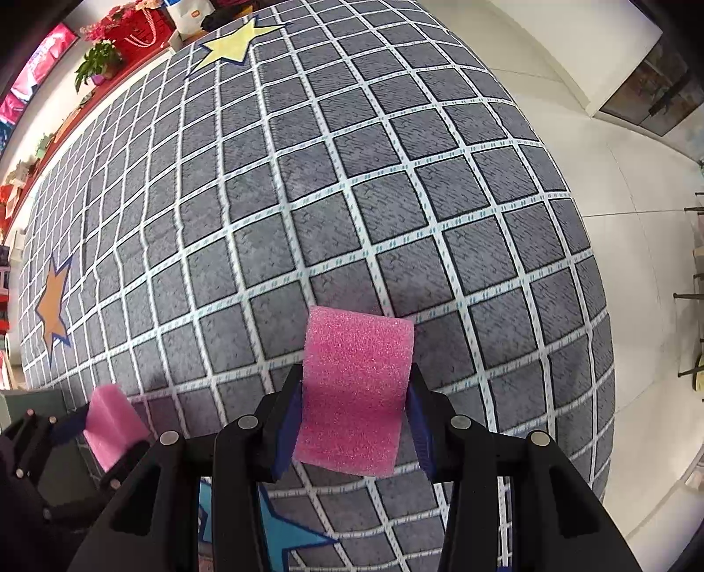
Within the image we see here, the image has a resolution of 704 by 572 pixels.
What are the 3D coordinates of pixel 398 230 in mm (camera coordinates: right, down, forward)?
(26, -42, 157)

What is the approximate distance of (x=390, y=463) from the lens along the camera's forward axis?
9.8 cm

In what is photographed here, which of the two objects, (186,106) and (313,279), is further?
(186,106)

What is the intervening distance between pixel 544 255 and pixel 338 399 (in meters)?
0.155

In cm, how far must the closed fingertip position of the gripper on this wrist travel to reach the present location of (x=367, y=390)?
2.9

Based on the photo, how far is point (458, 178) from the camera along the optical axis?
155 mm

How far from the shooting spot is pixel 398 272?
155mm

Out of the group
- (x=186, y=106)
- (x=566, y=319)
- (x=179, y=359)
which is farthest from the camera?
(x=186, y=106)

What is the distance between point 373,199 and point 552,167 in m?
0.148

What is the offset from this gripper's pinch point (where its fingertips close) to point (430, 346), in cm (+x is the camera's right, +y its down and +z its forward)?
(4.2, -1.1, 2.1)

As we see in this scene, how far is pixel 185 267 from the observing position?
0.549 ft

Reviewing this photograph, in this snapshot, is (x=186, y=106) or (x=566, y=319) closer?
(x=566, y=319)

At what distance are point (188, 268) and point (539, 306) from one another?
24.0cm

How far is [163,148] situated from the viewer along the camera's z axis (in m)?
0.181

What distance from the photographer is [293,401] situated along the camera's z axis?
87mm

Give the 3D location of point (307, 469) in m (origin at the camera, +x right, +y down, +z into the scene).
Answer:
(-0.031, 0.110, 0.151)

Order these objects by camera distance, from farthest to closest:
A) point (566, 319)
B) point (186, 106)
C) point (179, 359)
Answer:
1. point (186, 106)
2. point (179, 359)
3. point (566, 319)

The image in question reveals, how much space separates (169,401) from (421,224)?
0.219 meters

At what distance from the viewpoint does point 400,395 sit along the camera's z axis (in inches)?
3.90

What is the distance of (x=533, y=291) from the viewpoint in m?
0.145

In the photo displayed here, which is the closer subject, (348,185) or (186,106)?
(348,185)

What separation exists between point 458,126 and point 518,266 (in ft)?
0.361

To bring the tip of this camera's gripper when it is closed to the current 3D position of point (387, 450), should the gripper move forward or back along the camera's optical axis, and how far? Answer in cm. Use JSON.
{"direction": "back", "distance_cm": 3.1}

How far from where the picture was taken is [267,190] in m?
0.167

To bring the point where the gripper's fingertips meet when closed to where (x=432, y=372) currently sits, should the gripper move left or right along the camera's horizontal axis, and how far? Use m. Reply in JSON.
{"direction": "right", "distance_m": 0.043}

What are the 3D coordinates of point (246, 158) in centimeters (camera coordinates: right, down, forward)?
(-8.1, -10.7, 17.1)

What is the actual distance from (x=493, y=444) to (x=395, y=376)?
47 millimetres
